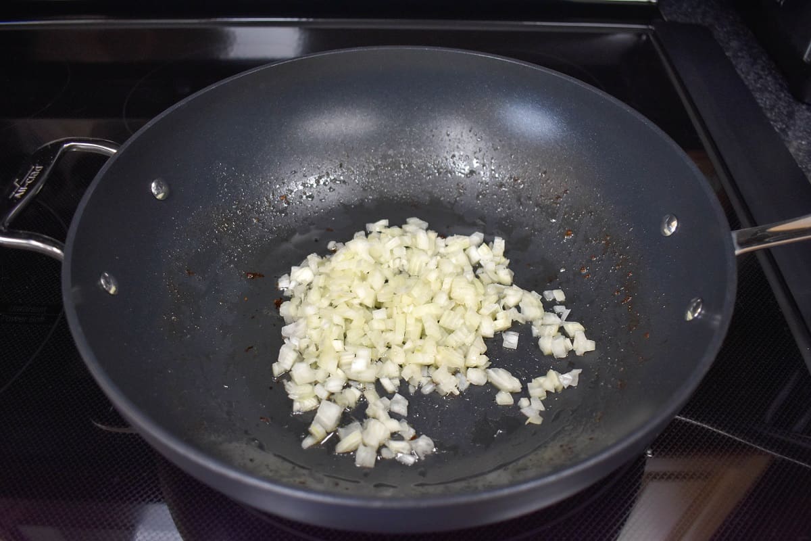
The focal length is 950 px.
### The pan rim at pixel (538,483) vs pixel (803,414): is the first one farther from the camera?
nope

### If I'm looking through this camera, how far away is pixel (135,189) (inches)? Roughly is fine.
24 in

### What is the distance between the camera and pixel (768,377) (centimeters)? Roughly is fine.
57 cm

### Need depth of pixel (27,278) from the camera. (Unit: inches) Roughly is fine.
25 in

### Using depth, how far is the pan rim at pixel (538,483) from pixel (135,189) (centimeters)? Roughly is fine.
32 cm

